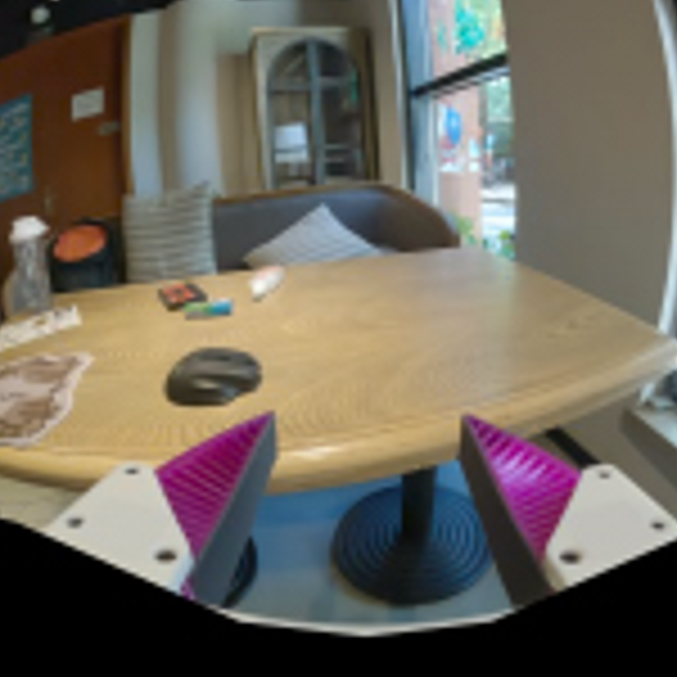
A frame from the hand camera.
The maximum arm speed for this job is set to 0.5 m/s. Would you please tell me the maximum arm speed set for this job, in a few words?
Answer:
0.5 m/s
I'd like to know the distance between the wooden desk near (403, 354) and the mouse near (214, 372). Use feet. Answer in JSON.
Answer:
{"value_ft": 0.8}
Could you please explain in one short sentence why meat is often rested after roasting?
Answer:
Resting helps the meat hold on to its juices when it is sliced.
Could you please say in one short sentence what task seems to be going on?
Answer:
The gripper seems to be approaching a table with several small items on it, perhaps to pick one up.
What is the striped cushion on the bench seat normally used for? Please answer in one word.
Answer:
Comfort
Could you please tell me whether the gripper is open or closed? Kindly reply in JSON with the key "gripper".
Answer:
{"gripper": "open"}
